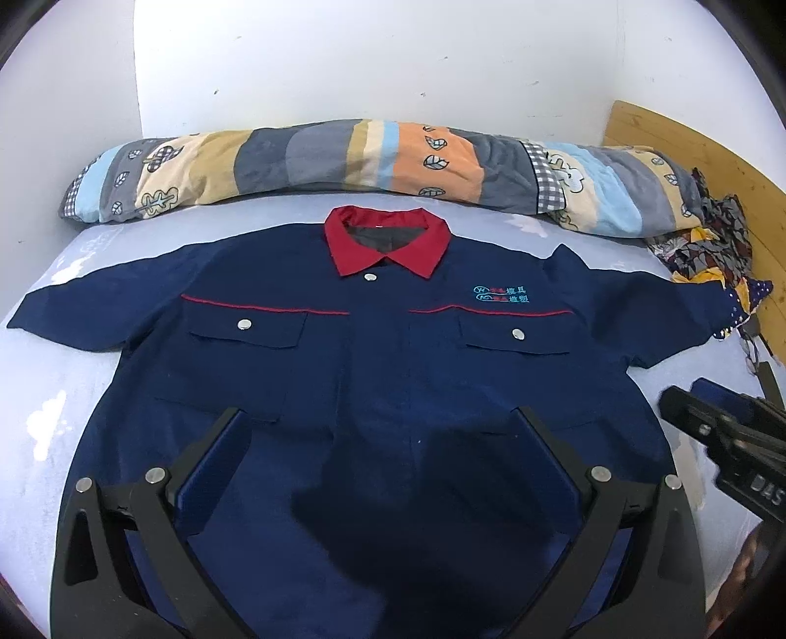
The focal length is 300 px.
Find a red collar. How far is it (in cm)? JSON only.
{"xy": [421, 256], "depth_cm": 36.5}
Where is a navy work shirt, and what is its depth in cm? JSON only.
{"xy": [386, 502], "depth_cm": 16.9}
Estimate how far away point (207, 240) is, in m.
0.414
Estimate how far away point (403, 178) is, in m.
0.502
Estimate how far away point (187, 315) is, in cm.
27.7
